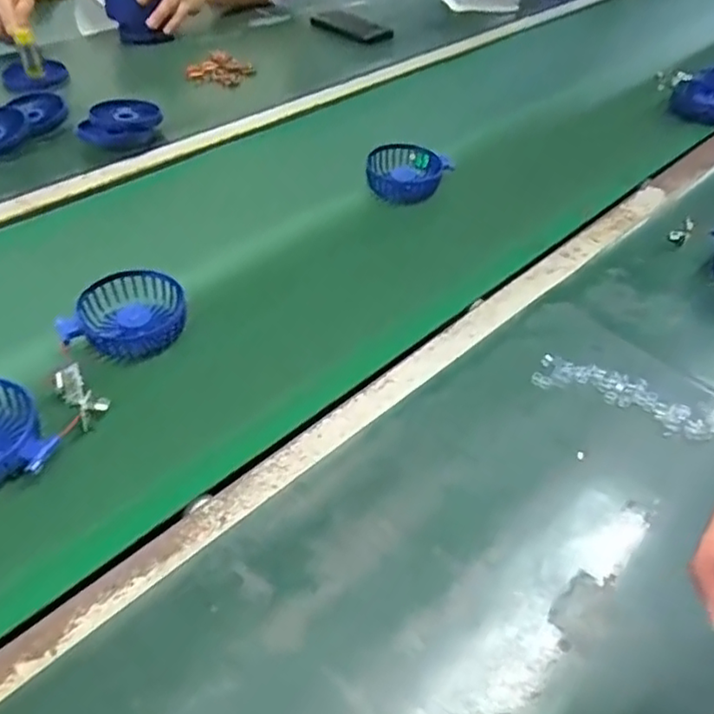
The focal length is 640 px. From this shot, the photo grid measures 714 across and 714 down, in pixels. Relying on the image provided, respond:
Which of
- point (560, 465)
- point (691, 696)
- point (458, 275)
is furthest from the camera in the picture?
point (458, 275)

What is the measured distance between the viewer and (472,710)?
0.356 metres

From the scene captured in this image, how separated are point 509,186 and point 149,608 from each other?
106.4cm

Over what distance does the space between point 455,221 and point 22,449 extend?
1089 millimetres

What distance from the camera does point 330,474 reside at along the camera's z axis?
1.469 feet

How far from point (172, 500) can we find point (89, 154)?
0.444 m

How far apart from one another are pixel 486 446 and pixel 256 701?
0.748 feet

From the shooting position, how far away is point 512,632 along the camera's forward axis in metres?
0.388

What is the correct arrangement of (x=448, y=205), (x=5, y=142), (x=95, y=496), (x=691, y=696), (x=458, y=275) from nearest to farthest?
(x=691, y=696)
(x=95, y=496)
(x=5, y=142)
(x=448, y=205)
(x=458, y=275)

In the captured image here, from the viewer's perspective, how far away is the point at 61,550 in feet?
1.620

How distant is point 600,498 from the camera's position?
460 millimetres

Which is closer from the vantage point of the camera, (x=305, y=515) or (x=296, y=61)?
(x=305, y=515)

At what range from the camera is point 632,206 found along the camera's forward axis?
73.2cm

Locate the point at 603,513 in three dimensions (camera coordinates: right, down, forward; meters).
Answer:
(0.175, 0.111, 0.453)

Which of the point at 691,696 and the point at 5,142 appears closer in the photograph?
the point at 691,696

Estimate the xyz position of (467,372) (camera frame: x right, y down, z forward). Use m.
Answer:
(0.087, 0.012, 0.501)

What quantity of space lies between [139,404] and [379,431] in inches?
8.82

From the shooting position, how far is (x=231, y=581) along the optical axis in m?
0.391

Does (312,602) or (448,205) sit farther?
(448,205)

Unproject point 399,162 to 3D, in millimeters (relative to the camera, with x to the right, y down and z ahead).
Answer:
(51, -234, 765)

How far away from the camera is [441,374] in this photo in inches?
19.73

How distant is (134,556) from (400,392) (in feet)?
0.773

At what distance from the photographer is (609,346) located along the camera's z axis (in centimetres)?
55.7
